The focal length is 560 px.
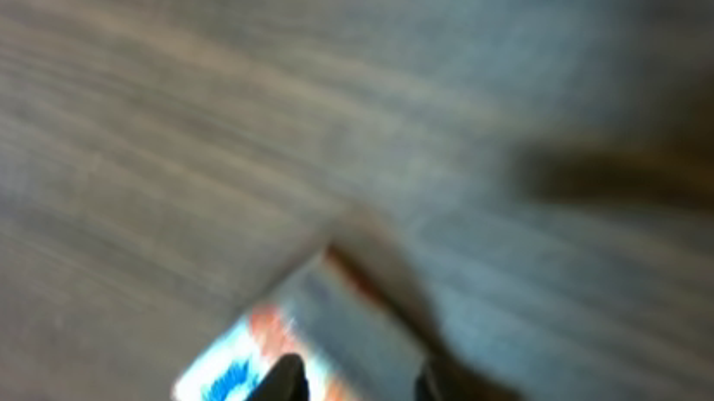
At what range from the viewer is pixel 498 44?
0.355 feet

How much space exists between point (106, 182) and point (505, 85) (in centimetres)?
11.8

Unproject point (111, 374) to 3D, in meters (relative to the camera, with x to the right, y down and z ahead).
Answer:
(-0.086, 0.061, 0.199)

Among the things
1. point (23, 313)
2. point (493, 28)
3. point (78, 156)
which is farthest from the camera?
point (23, 313)

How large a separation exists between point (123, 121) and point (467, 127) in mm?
96

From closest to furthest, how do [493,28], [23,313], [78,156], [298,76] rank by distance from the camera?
[493,28] < [298,76] < [78,156] < [23,313]

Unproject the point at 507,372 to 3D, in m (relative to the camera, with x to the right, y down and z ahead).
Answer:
(0.036, 0.041, 0.134)

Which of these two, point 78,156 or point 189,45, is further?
point 78,156

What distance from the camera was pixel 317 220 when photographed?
0.140m

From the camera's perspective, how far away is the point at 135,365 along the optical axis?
19.2 cm

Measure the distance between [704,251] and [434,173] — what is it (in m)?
0.055

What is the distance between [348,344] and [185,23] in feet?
0.281

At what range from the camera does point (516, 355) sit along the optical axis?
0.132 m

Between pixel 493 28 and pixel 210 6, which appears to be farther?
pixel 210 6

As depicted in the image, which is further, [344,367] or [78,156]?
[78,156]

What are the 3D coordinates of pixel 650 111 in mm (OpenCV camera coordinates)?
(54, -16, 102)

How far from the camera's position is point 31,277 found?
19.8 centimetres

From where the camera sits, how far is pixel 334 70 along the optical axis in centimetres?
12.4

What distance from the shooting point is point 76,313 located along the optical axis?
0.638 feet

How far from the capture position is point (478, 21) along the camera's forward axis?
108 millimetres

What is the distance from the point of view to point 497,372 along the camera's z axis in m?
0.136

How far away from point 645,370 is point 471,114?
0.219 feet

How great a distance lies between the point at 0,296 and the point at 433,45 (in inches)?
7.48
